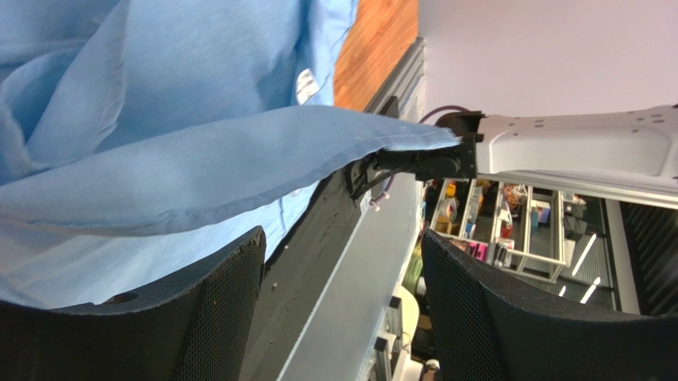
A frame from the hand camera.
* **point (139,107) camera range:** 15.6 centimetres
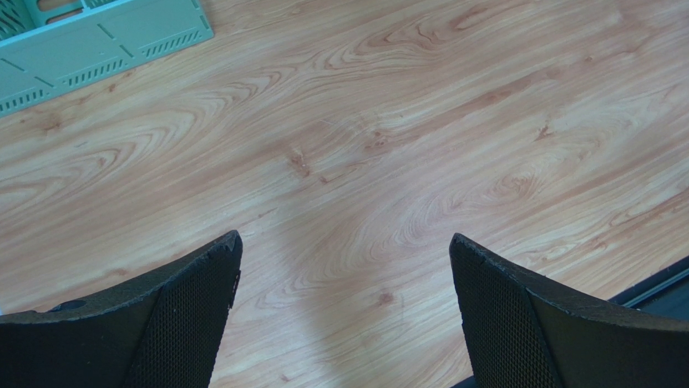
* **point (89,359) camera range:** 6.1 centimetres
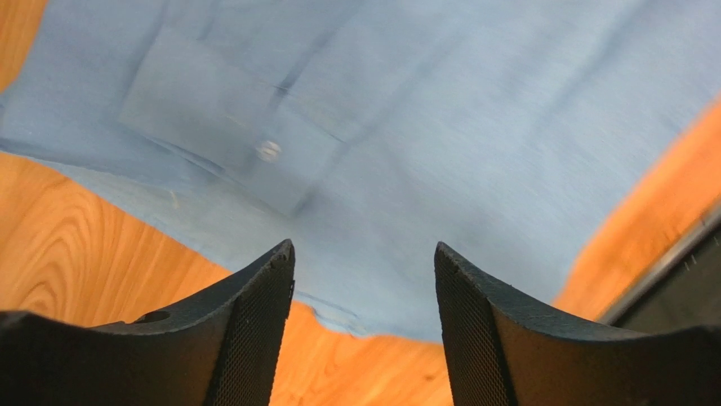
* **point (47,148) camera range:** 21.2 centimetres
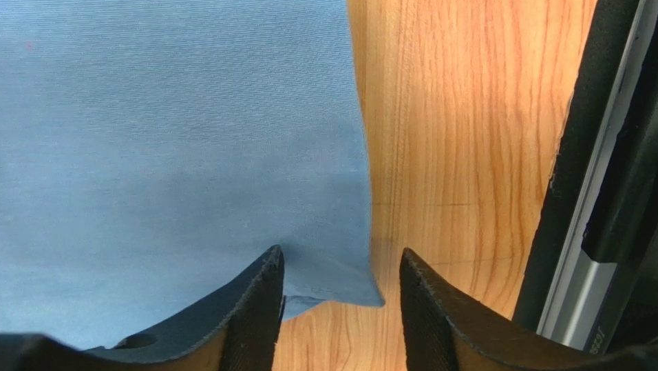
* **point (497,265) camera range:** 16.4 centimetres
